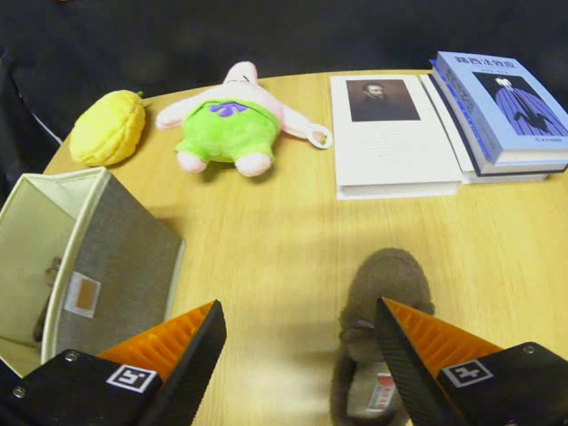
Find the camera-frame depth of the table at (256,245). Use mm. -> 366 mm
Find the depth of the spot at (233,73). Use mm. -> 469 mm
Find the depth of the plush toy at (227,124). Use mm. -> 353 mm
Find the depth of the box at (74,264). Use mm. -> 191 mm
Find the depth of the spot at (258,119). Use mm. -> 366 mm
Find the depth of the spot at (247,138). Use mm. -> 363 mm
